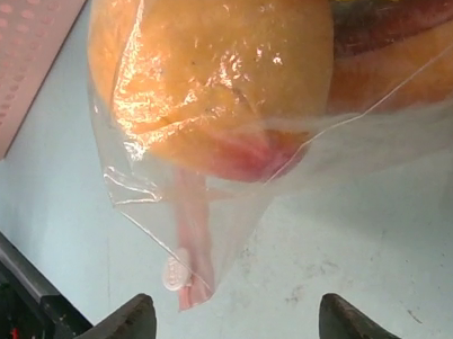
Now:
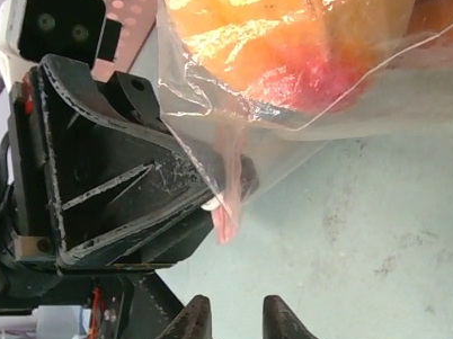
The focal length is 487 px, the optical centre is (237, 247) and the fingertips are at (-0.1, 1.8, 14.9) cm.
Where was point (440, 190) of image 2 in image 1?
[335, 227]
